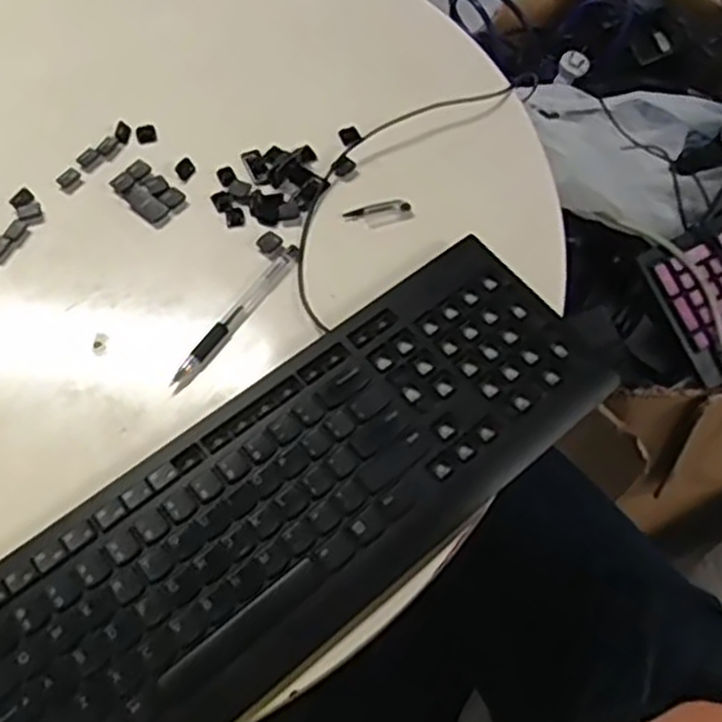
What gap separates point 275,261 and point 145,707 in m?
0.288

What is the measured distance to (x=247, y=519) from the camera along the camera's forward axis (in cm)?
47.2

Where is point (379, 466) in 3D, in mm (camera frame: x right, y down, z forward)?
(10, 63, 493)

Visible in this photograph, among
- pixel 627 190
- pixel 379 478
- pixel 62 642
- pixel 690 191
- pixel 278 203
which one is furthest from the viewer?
pixel 690 191

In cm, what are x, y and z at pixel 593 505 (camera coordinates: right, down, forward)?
(18.9, 11.6, 68.3)

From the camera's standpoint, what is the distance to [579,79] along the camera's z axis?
963 mm

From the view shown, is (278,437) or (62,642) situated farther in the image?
(278,437)

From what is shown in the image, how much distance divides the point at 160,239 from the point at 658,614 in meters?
0.466

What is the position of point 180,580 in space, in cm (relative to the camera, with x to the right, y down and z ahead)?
(-10.0, 12.0, 45.6)

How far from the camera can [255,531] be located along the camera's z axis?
469mm

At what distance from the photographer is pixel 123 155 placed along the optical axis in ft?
2.034

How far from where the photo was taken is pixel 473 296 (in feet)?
1.824

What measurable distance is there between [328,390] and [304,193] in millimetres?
179

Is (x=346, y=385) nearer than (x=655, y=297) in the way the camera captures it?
Yes

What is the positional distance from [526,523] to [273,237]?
302 millimetres

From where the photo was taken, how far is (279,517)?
0.473m

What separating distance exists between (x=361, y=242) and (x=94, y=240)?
200mm

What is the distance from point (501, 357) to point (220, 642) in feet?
0.804

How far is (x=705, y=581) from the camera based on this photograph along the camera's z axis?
1101mm

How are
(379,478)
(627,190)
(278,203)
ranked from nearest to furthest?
1. (379,478)
2. (278,203)
3. (627,190)

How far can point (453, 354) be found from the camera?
1.755 ft

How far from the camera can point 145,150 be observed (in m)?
0.620
